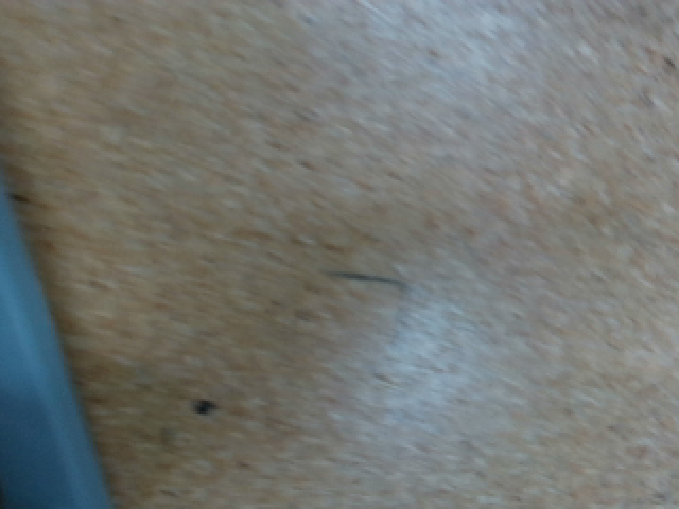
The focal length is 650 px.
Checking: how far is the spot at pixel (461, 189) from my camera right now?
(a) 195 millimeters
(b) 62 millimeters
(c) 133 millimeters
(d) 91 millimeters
(c)
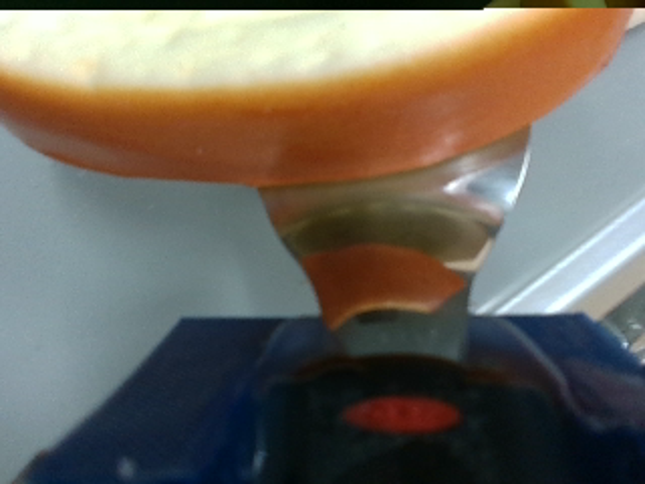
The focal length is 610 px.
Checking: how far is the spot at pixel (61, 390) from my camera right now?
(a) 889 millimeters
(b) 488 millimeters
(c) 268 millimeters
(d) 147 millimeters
(d)
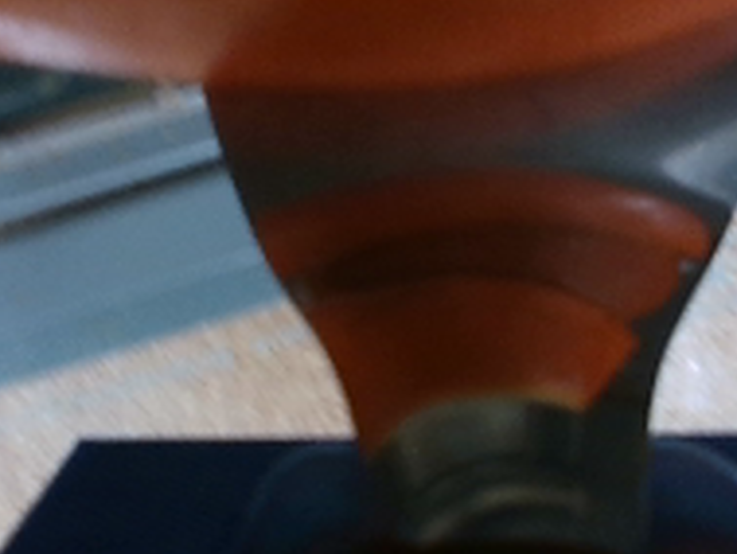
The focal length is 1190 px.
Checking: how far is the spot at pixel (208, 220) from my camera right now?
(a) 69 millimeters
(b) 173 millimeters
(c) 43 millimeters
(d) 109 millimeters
(b)
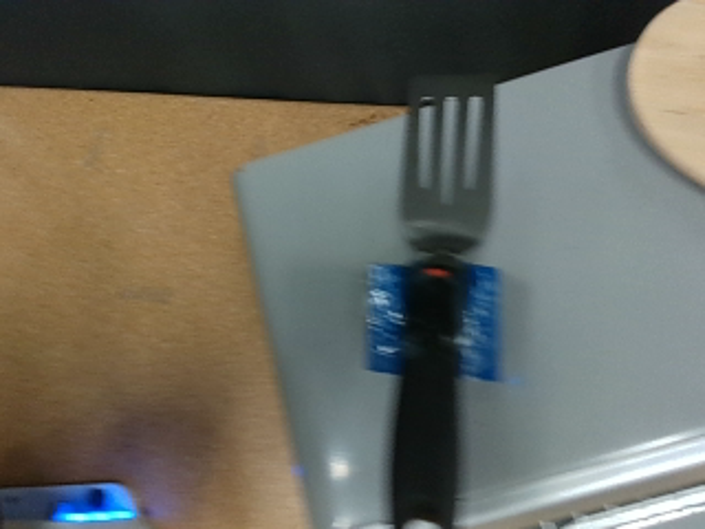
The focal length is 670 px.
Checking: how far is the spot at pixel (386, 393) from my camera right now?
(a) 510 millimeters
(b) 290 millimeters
(b)
